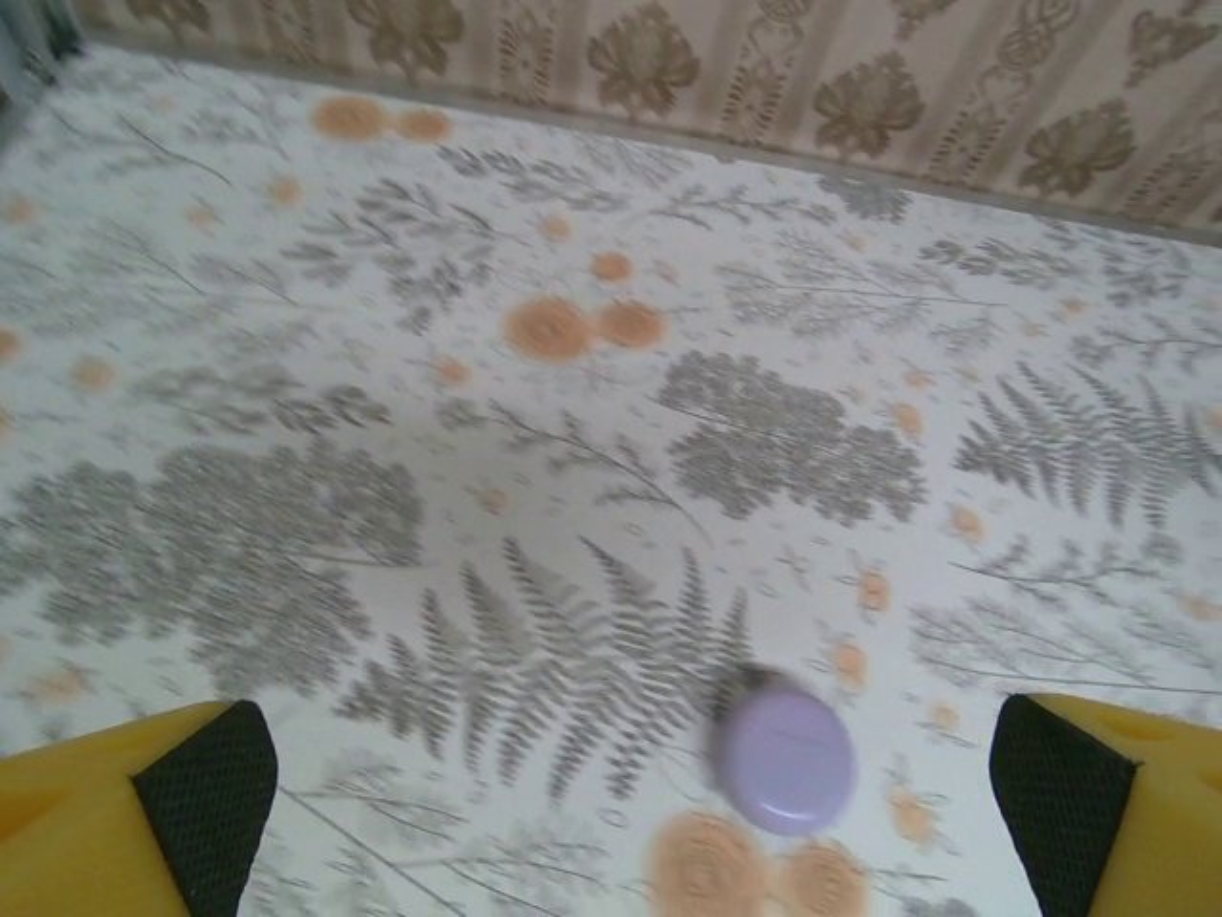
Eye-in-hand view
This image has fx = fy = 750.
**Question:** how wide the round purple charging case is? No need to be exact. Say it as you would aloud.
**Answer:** five centimetres

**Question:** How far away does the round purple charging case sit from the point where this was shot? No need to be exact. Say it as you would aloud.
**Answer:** twenty-five centimetres

